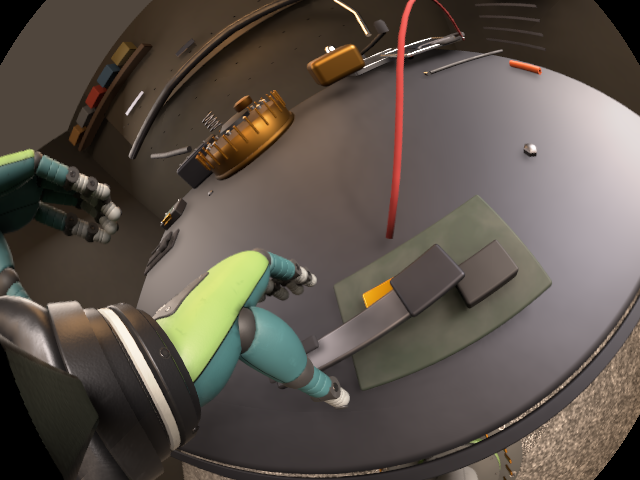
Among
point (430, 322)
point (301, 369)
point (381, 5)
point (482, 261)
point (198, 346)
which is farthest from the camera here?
point (381, 5)

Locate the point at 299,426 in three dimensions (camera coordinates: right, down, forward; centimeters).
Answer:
(-2.4, 21.8, 19.1)

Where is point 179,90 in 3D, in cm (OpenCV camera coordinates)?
(-120.9, -128.6, 130.5)

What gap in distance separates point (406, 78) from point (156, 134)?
6.907ft

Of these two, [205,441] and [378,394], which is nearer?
[378,394]

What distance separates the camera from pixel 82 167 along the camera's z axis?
3.966ft

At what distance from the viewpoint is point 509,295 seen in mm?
143

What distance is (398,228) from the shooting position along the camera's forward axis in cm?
28.6

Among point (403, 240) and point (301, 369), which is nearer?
point (301, 369)

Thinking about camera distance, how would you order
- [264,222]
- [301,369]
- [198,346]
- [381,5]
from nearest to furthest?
[198,346] → [301,369] → [264,222] → [381,5]

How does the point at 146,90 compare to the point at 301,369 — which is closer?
the point at 301,369

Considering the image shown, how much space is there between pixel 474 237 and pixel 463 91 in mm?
482

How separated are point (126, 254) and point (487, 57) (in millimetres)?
2856

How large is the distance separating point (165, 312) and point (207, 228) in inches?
26.84

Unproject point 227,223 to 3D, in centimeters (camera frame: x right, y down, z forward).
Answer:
(-26.7, -4.8, 59.5)

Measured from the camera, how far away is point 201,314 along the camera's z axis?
0.072 metres

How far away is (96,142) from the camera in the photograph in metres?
1.271

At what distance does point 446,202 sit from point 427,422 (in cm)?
26.7

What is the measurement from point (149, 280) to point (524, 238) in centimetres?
122.1

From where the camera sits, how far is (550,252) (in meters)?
0.148

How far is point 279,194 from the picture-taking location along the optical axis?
1.707ft

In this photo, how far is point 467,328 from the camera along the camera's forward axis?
6.16 inches

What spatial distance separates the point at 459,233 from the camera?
207mm
